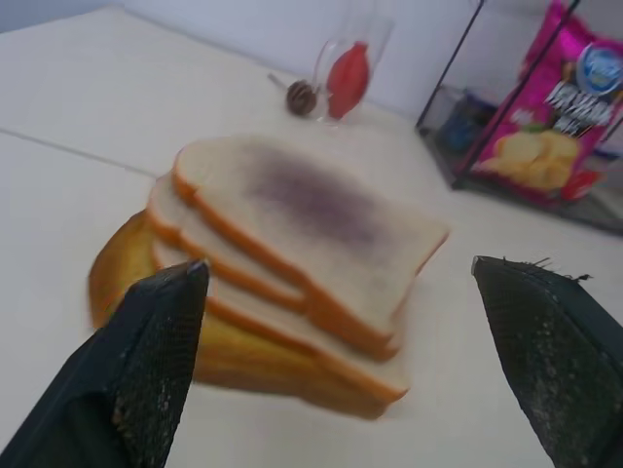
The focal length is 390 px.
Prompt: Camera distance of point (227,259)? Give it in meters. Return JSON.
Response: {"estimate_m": 0.163}

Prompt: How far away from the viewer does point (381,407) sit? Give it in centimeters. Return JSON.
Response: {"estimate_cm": 18.1}

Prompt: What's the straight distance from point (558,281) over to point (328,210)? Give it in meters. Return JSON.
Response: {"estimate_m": 0.135}

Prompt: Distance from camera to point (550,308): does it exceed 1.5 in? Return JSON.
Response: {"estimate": true}

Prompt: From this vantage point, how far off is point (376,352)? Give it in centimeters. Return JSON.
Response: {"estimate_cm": 16.3}

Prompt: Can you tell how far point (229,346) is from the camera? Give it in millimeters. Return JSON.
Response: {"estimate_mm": 159}

